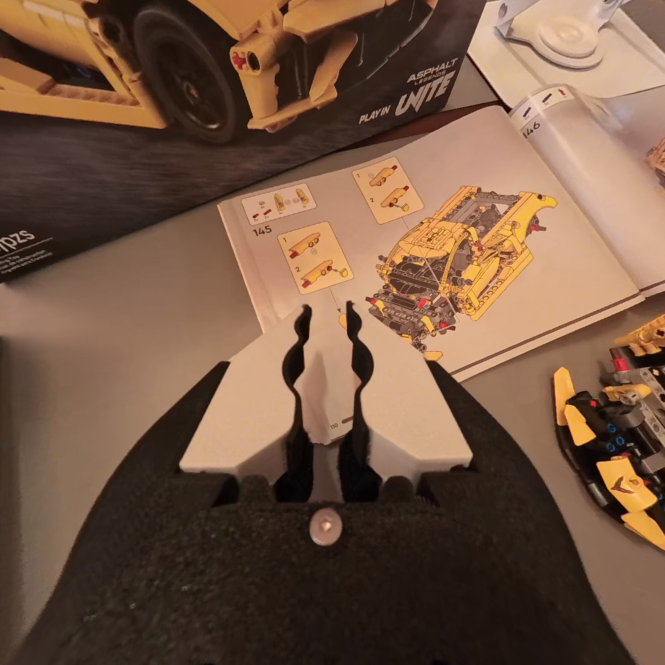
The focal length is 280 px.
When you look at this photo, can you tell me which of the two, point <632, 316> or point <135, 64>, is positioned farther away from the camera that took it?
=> point <632, 316>
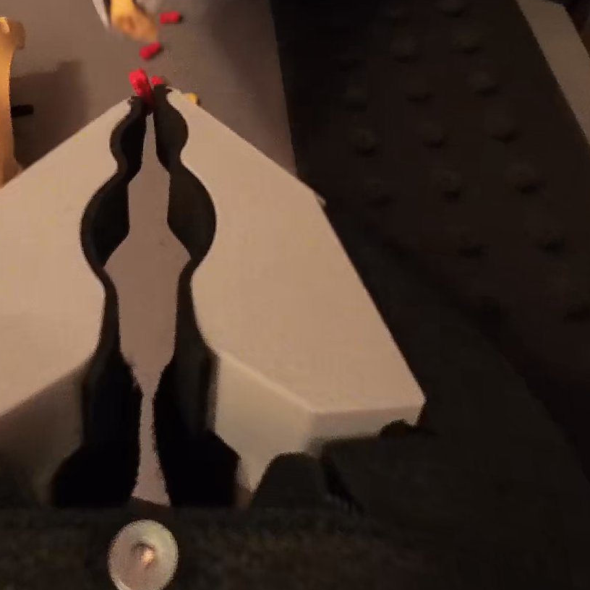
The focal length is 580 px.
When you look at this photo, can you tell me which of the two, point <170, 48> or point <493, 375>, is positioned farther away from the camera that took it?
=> point <170, 48>
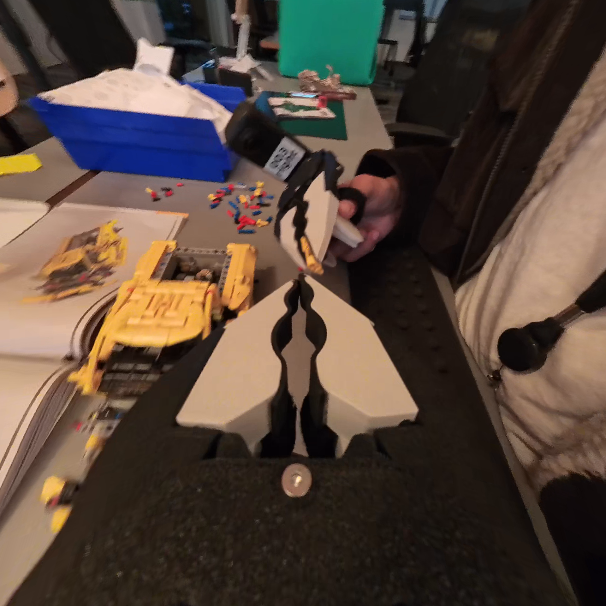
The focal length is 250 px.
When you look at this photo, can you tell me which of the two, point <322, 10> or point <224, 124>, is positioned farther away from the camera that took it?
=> point <322, 10>
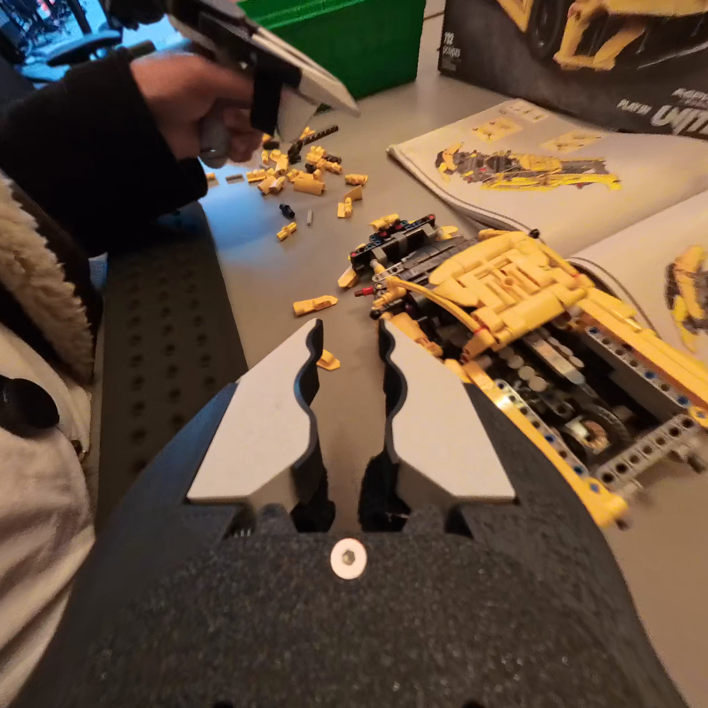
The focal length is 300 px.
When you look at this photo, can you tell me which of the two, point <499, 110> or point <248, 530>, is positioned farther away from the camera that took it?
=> point <499, 110>
